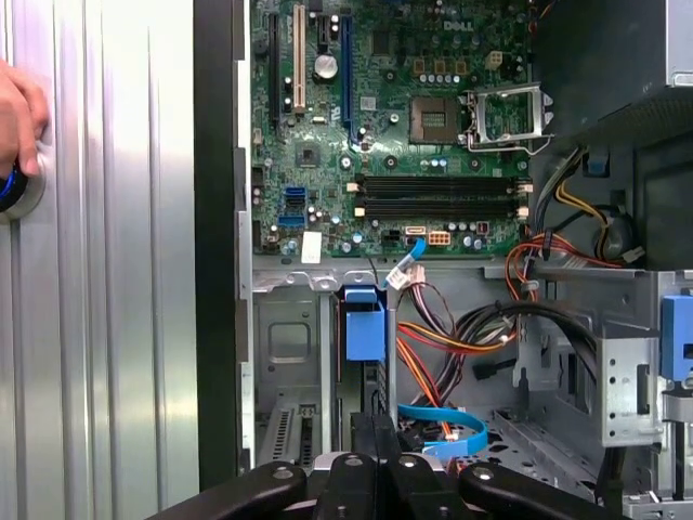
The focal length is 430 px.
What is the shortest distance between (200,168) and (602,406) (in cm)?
24.9

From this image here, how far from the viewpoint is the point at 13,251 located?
36.5 cm

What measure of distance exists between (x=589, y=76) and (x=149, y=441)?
461mm

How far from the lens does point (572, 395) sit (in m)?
0.379

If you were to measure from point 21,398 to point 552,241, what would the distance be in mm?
468

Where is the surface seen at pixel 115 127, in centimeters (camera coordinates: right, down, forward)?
(-20.3, -12.1, 37.1)

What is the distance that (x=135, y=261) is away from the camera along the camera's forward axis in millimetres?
373

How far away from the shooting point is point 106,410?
37.1cm

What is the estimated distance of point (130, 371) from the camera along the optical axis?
1.223 feet

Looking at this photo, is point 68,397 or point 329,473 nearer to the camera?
point 329,473

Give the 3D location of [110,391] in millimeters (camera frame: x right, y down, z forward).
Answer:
(-206, 110, 371)

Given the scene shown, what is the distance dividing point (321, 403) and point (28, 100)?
1.130 feet

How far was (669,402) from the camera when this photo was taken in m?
0.237

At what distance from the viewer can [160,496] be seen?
1.231 feet

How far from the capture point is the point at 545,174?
392mm

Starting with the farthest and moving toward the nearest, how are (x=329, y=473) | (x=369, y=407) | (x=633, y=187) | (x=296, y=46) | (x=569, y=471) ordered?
(x=633, y=187) → (x=296, y=46) → (x=569, y=471) → (x=369, y=407) → (x=329, y=473)

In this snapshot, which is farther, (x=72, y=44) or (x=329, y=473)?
(x=72, y=44)

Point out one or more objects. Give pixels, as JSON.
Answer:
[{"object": "blue flat cable", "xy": [474, 426]}]
